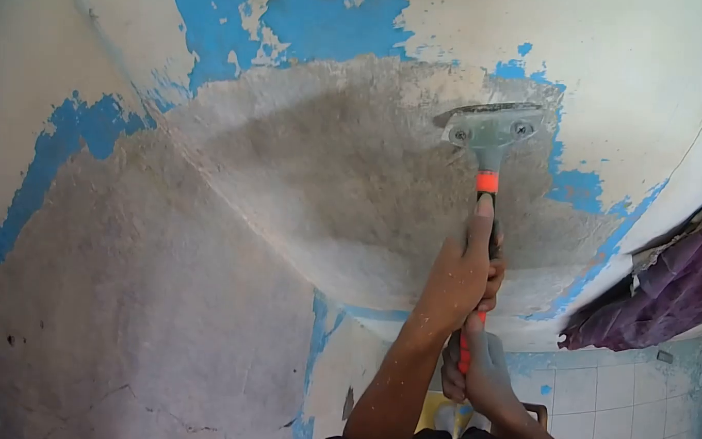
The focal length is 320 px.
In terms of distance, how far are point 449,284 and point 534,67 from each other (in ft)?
0.699

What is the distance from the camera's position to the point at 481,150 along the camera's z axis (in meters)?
0.280

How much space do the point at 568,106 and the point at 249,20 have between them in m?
0.330

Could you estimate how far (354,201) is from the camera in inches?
20.12

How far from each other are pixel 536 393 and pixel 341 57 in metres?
2.010

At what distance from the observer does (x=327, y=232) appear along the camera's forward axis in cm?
64.4

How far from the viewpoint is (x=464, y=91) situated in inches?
10.90

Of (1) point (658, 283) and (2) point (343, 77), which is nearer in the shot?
(2) point (343, 77)

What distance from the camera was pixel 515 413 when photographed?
0.266 metres

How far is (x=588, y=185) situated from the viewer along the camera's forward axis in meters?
0.331

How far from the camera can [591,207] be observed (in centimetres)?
36.5

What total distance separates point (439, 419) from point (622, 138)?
1394 mm

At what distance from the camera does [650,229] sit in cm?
37.1

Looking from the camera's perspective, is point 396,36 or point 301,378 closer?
point 396,36

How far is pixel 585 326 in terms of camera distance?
67.9 cm

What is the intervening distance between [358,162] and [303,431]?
3.091ft

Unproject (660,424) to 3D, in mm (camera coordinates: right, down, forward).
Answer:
(1988, 1462, 996)

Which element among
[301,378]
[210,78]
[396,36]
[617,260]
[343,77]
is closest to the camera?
[396,36]

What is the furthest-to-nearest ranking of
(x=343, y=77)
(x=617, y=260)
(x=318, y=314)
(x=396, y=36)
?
(x=318, y=314)
(x=617, y=260)
(x=343, y=77)
(x=396, y=36)

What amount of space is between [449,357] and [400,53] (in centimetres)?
31.2

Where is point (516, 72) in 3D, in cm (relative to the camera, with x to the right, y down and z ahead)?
(14.6, -13.6, 23.8)

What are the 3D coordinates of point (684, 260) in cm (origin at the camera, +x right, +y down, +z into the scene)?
(54.8, 7.4, 30.2)

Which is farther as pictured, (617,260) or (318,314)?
(318,314)
